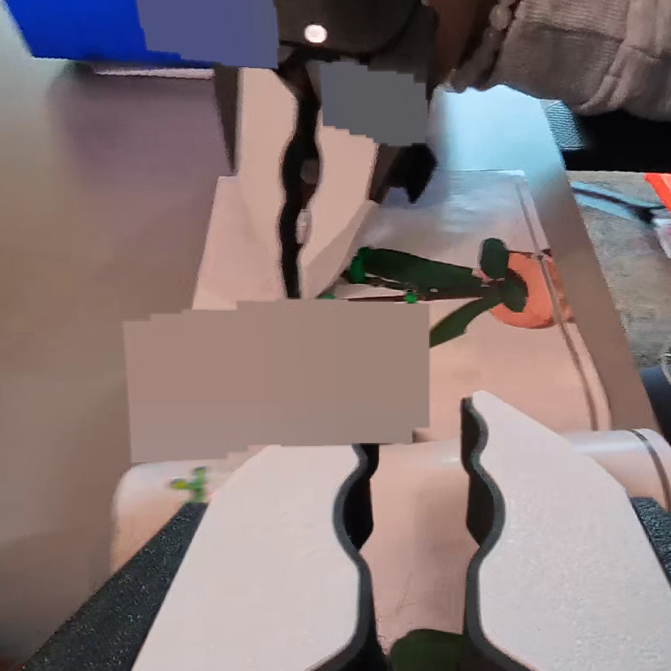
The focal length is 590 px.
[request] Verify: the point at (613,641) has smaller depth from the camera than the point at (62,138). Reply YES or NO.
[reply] YES.
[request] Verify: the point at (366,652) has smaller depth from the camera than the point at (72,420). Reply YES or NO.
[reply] YES.
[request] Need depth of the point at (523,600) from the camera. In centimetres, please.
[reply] 6.9
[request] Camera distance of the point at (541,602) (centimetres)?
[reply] 6.8
